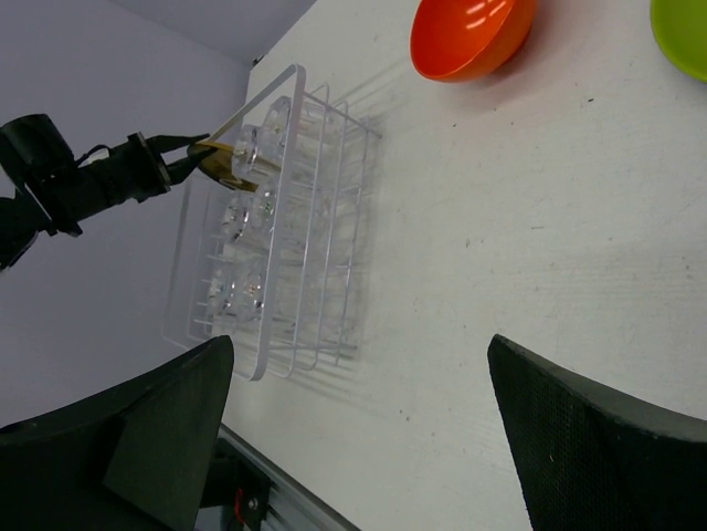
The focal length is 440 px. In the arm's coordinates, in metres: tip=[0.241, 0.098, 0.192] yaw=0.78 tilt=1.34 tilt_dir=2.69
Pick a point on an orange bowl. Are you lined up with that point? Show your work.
Orange bowl: pixel (462, 39)
Spot straight below the gripper: (615, 354)
Error right in the picture ≈ -0.066 m
Error up in the picture ≈ 0.262 m
Picture right, in the arm's axes = (cos(yaw), sin(yaw)) = (cos(0.78), sin(0.78)) = (0.711, 0.703)
Picture up, in the arm's axes = (-sin(yaw), cos(yaw)) = (-0.703, 0.711)
Move = error right * picture right + error up * picture up = -0.066 * (0.711, 0.703) + 0.262 * (-0.703, 0.711) = (-0.231, 0.140) m
Target = tip + move = (0.241, 0.098) + (-0.231, 0.140) = (0.010, 0.238) m
Distance to move = sqrt((-0.231)^2 + 0.140^2) = 0.270 m
Lined up (within 0.02 m)? 0.270 >= 0.02, so no
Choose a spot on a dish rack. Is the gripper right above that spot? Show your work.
Dish rack: pixel (320, 277)
Spot straight below the gripper: (615, 354)
Error right in the picture ≈ -0.331 m
Error up in the picture ≈ 0.122 m
Picture right, in the arm's axes = (cos(yaw), sin(yaw)) = (cos(0.78), sin(0.78)) = (0.711, 0.703)
Picture up, in the arm's axes = (-sin(yaw), cos(yaw)) = (-0.703, 0.711)
Move = error right * picture right + error up * picture up = -0.331 * (0.711, 0.703) + 0.122 * (-0.703, 0.711) = (-0.321, -0.146) m
Target = tip + move = (0.241, 0.098) + (-0.321, -0.146) = (-0.080, -0.048) m
Distance to move = sqrt((-0.321)^2 + (-0.146)^2) = 0.353 m
Lined up (within 0.02 m)? 0.353 >= 0.02, so no
